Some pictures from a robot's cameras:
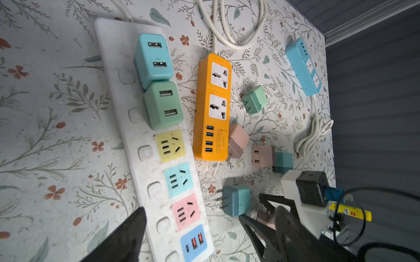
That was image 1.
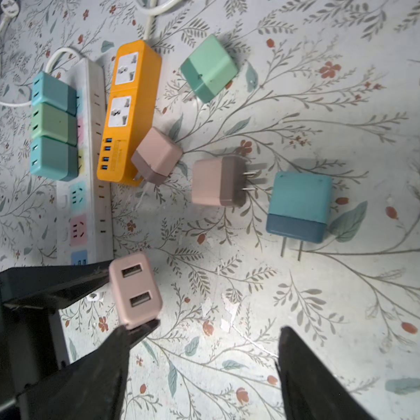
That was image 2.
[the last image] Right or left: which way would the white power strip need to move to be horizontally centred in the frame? right
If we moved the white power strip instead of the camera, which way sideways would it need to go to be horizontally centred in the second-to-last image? right
